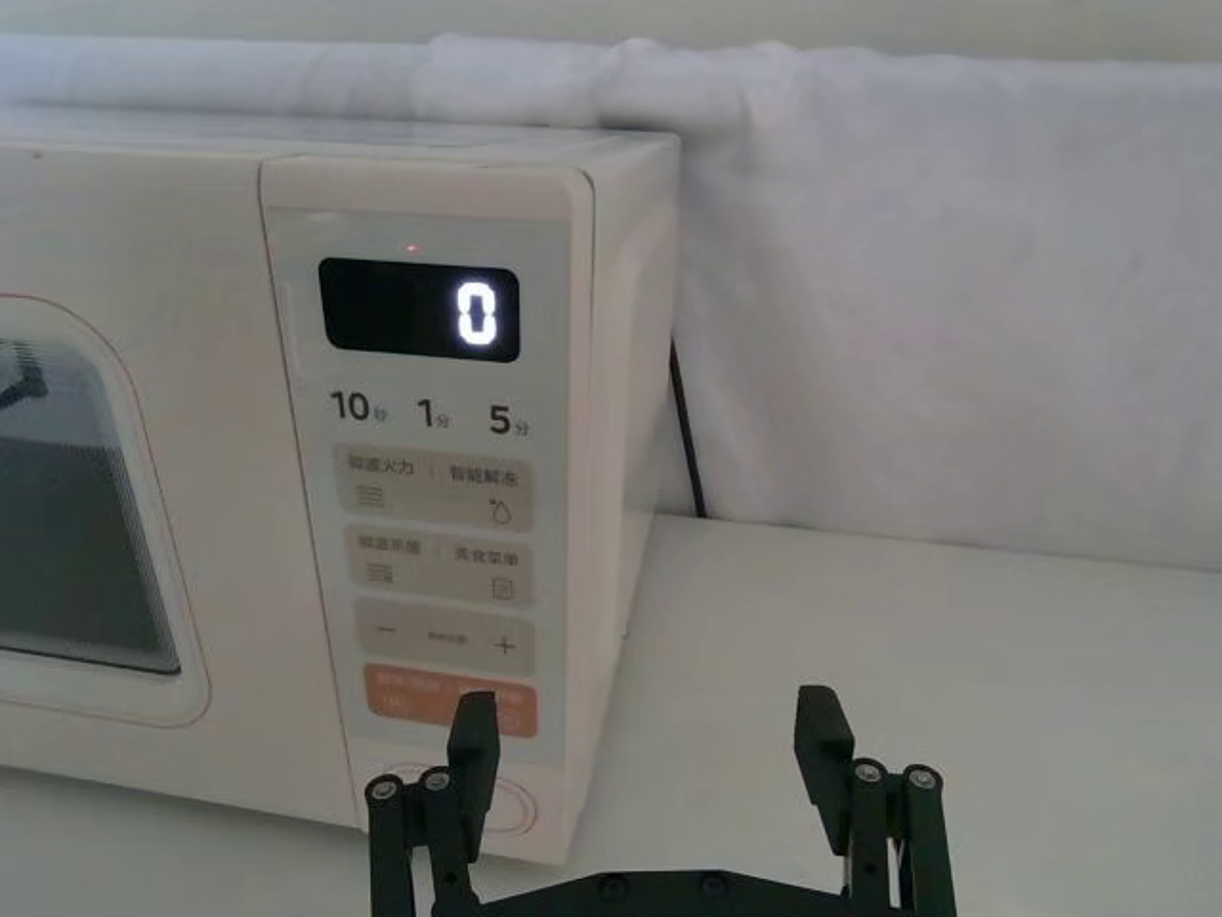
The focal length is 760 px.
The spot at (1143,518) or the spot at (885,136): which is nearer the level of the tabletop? The spot at (1143,518).
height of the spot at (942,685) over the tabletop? 0.000 m.
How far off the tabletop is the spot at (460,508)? 0.163 m.
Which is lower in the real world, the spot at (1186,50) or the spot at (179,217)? The spot at (179,217).
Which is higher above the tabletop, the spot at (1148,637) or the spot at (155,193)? The spot at (155,193).
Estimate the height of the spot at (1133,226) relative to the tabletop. 0.213 m.
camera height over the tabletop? 0.273 m.
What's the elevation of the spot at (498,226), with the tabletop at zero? 0.240 m.
